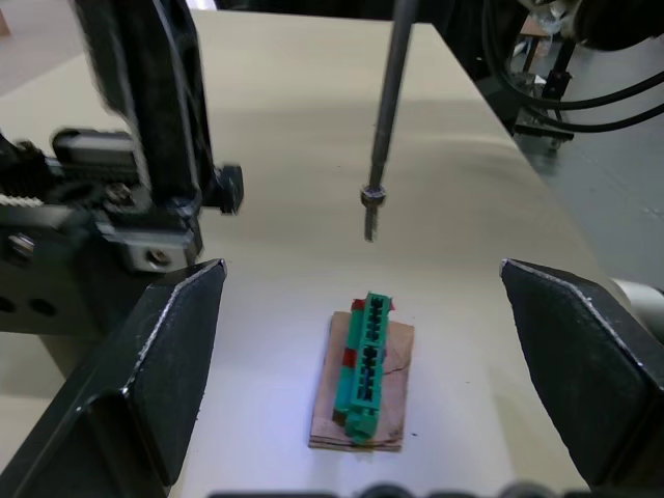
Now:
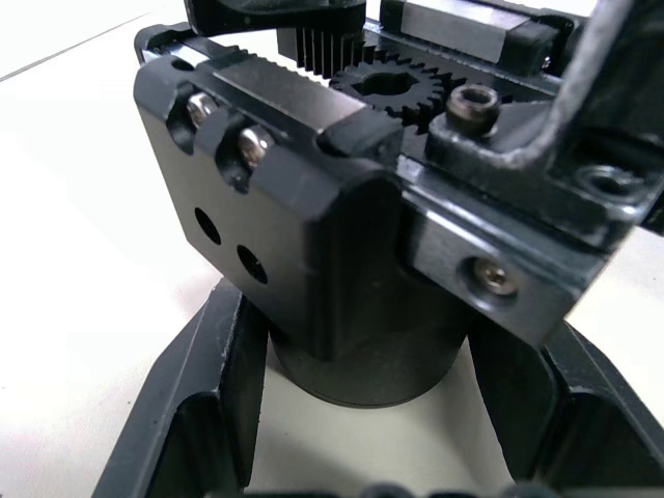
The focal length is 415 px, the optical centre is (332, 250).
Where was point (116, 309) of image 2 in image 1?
out of view
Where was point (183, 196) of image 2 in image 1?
out of view
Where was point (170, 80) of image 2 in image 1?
out of view
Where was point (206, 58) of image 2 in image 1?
out of view
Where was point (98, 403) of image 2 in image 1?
out of view
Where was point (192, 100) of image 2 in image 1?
out of view
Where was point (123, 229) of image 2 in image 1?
out of view
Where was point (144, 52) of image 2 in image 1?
out of view
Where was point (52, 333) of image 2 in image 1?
out of view
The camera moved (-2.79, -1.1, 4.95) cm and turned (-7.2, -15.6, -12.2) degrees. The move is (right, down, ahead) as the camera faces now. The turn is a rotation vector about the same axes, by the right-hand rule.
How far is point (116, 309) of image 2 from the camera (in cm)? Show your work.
Same point in image 1: out of view, so can't triangulate
Depth ≈ 10.8 cm
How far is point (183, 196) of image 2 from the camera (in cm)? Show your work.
Same point in image 1: out of view, so can't triangulate
Depth ≈ 6.0 cm
